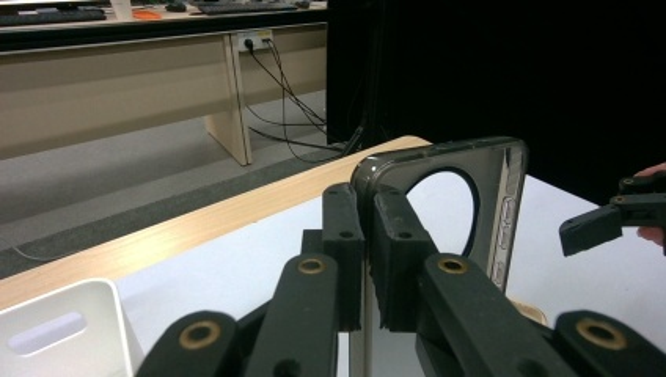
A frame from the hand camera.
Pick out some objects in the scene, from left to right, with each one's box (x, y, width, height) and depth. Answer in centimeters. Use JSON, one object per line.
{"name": "white plastic basket", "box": [0, 278, 143, 99], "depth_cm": 30.4}
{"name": "black keyboard", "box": [0, 9, 107, 18], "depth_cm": 132.8}
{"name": "beige desk", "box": [0, 24, 327, 141], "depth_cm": 127.5}
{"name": "beige desk", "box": [0, 137, 427, 172], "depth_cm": 41.2}
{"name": "white power outlet", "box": [237, 30, 36, 22], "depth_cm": 151.9}

